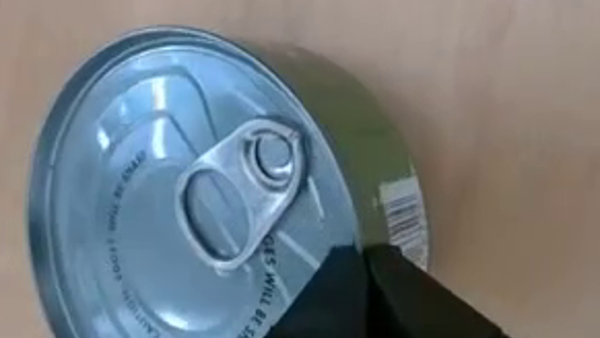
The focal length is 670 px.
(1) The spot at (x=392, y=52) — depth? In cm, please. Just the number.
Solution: 15.6
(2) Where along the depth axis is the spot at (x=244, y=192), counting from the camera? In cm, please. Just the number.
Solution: 12.8
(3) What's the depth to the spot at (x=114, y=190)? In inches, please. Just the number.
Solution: 5.6
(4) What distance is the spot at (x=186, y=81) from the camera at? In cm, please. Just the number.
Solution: 13.4
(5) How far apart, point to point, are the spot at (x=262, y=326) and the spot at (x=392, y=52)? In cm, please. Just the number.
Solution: 7.0
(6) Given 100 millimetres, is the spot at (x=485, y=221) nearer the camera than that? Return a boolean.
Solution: False
